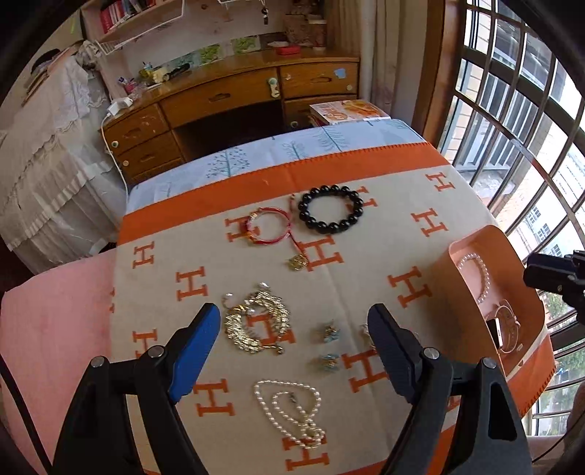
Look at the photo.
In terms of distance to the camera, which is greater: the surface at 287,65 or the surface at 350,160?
The surface at 287,65

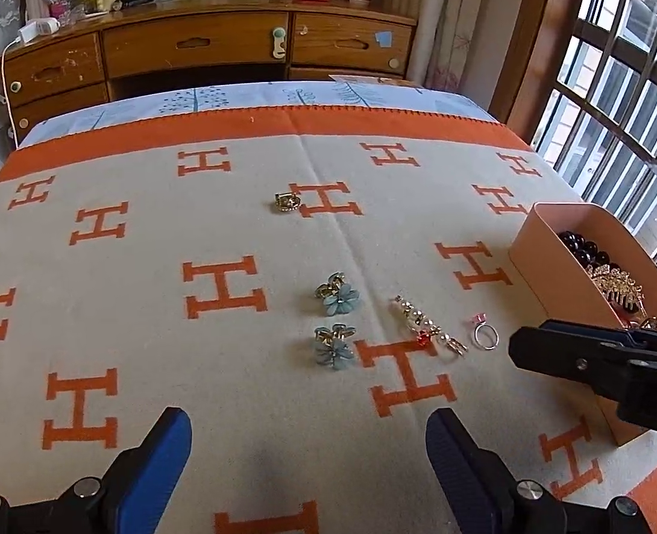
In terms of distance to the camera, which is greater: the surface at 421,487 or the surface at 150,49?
The surface at 150,49

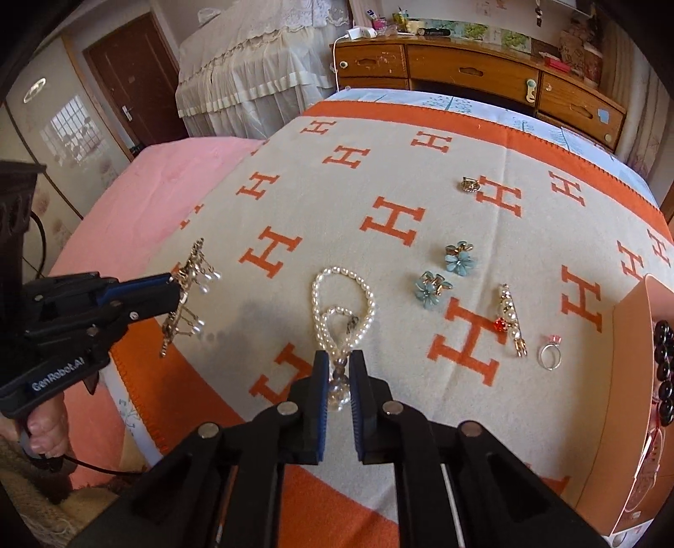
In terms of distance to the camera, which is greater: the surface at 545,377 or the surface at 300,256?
The surface at 300,256

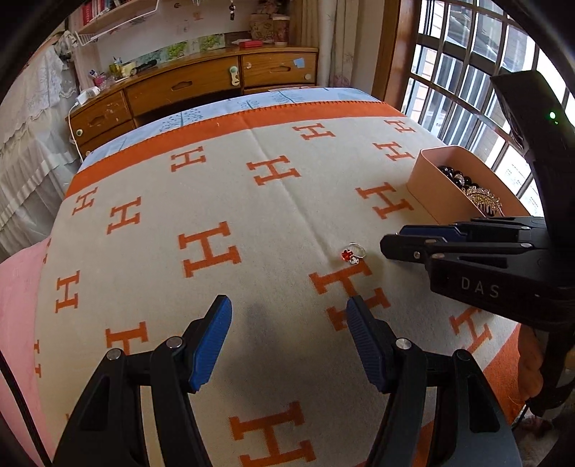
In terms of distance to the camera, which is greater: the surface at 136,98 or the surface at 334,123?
The surface at 136,98

